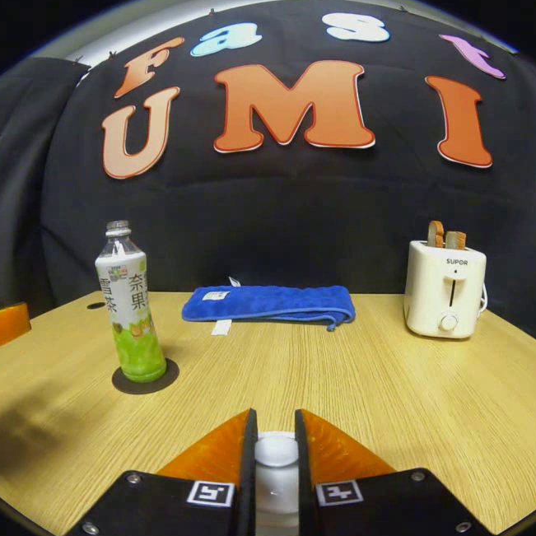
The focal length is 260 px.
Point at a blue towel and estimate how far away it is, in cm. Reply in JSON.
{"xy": [268, 302], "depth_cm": 52.5}
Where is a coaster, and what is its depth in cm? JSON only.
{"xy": [128, 387], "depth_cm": 26.9}
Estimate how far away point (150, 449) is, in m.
0.179
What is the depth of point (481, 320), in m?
0.430
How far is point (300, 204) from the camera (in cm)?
56.7
